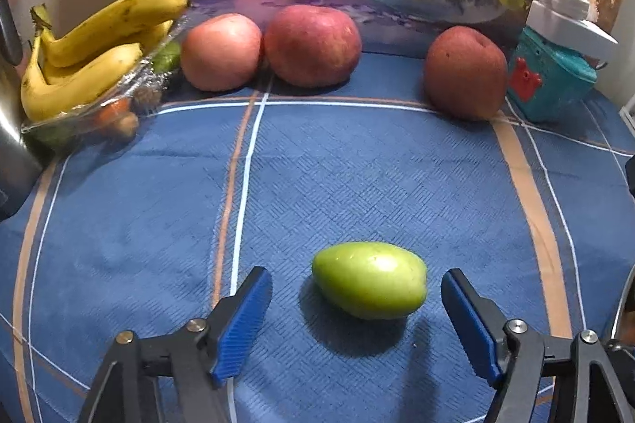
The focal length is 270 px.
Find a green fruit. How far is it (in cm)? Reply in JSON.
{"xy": [371, 280], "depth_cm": 10.7}
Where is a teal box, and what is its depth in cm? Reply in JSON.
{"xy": [551, 81], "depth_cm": 18.7}
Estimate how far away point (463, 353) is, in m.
0.119
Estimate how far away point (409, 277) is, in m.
0.110
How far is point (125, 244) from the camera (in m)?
0.123
